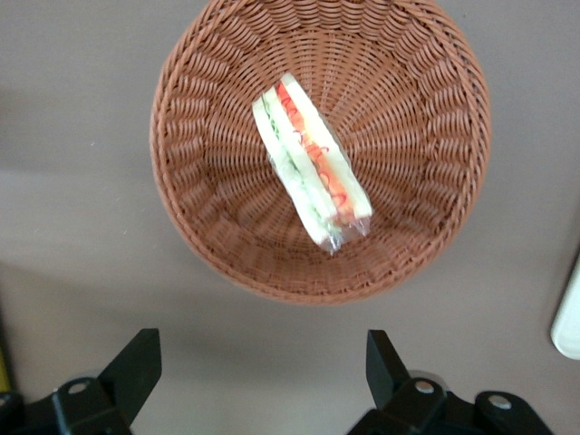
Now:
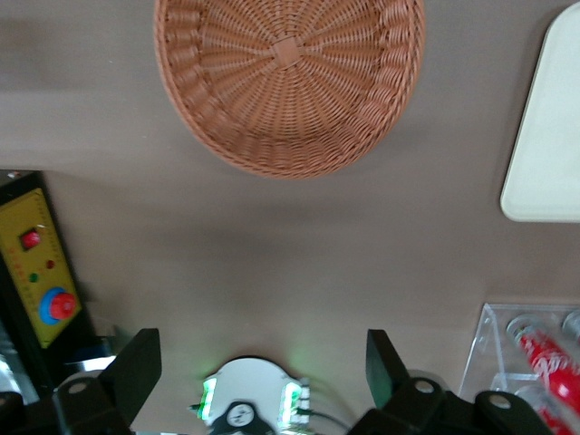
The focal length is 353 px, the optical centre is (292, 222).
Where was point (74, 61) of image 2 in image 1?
[47, 139]
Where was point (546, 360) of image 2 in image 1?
out of view
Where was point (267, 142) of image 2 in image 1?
[280, 255]
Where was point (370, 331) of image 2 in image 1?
on the gripper
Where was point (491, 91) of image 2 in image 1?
[552, 213]
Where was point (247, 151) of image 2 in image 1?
[255, 267]
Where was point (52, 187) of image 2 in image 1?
[2, 282]
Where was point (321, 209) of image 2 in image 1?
[336, 330]
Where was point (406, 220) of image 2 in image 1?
[438, 349]
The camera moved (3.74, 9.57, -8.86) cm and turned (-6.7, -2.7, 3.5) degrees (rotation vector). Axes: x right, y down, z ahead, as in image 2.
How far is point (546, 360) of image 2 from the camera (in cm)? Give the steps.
Match in image 1: out of view, so can't triangulate
Estimated depth ≈ 52.6 cm
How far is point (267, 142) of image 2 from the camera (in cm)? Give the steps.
Match in image 1: (280, 255)
Lens distortion: small
Without the rotation = (280, 255) rotated by (6.7, 2.7, -3.5) degrees = (297, 214)
Disparity in y = 214 - 142 = 72 px
Pixels from centre = 214 - 222 = -8 px
Depth = (focal length * move down - pixels from centre * move ahead) / disparity = (353 * 9.57 - (-8) * (-8.86)) / 72 = (3378.21 - 70.88) / 72 = 3307.33 / 72 = 45.9 cm
